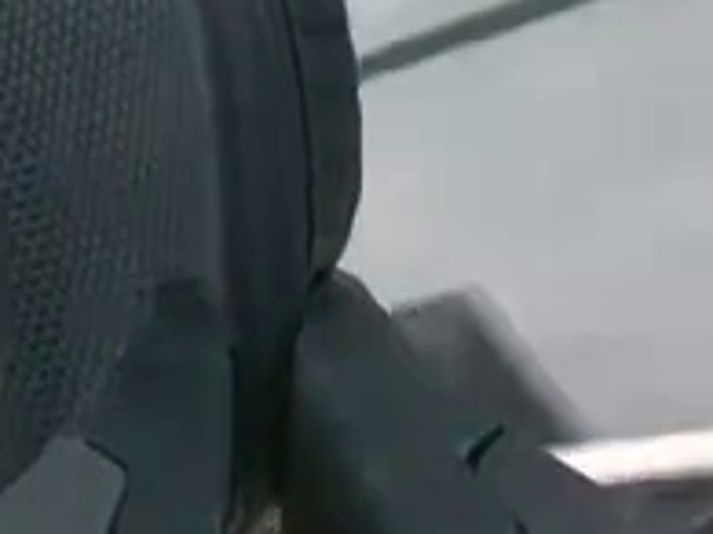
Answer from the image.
Relative to the camera, is the point at (466, 140) farther off than the point at (74, 162)? Reply YES or NO.
YES
Which one is closer to the lens, the point at (484, 115) or the point at (27, 38), in this image? Answer in a sentence.
The point at (27, 38) is nearer.
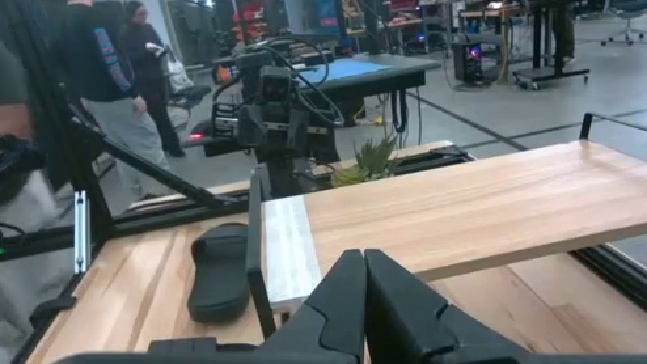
Relative to the camera, is the point at (257, 263) farther off than the point at (195, 342)? Reply YES or NO.
NO
Which one is closer to the lens, the point at (397, 300) or the point at (582, 261), in this image? Answer in a sentence.
The point at (397, 300) is nearer.
